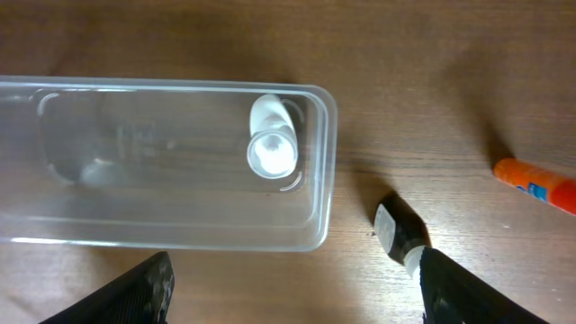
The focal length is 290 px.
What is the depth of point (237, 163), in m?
0.325
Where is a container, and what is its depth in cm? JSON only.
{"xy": [107, 216], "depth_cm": 34.5}
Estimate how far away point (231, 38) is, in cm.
28.9
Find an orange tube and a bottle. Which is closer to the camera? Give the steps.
Orange tube: at (538, 184), depth ≈ 26.5 cm
Bottle: at (273, 147), depth ≈ 19.0 cm
Depths: 19.0 < 26.5
Closer: bottle
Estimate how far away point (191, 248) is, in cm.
35.0
